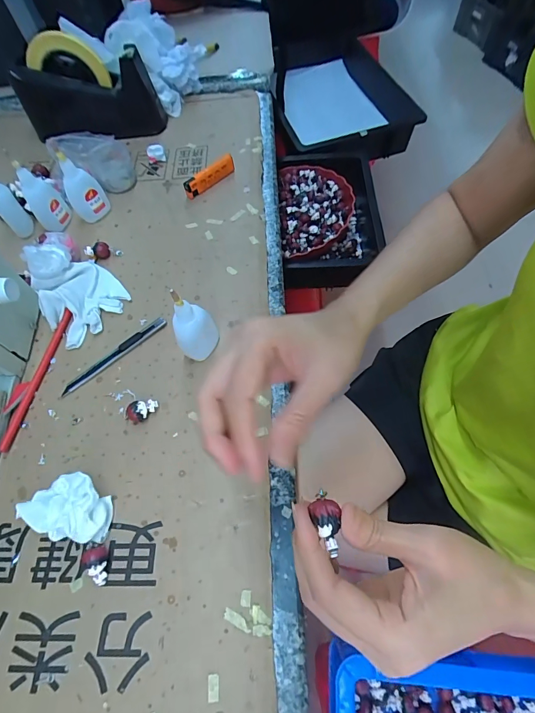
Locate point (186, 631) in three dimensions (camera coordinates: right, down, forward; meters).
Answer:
(-0.063, 0.216, 0.288)

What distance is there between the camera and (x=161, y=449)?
35.4cm

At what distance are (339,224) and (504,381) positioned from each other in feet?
1.61

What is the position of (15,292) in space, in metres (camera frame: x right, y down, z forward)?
(-0.257, -0.066, 0.374)

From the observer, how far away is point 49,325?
0.43 m

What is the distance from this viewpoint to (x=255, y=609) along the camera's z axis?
11.53 inches

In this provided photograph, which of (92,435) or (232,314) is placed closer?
(92,435)

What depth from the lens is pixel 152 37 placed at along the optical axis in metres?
0.61

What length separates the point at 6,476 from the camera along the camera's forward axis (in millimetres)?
355

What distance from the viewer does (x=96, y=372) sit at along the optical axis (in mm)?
398

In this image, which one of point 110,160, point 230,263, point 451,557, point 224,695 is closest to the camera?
point 451,557

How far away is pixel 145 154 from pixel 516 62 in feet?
7.68

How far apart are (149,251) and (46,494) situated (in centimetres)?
29.8

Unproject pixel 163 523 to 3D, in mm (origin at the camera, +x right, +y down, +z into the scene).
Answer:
(-93, 148, 326)

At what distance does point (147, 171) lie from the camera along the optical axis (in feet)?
1.84

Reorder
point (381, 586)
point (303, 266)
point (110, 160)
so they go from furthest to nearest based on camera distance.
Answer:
1. point (303, 266)
2. point (110, 160)
3. point (381, 586)

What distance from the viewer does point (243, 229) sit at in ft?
1.58

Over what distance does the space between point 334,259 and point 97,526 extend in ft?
1.90

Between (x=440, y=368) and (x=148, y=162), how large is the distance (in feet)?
1.69

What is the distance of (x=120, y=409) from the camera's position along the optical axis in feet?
1.24

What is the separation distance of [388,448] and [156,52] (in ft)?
2.39

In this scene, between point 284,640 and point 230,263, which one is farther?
point 230,263

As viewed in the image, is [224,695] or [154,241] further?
[154,241]
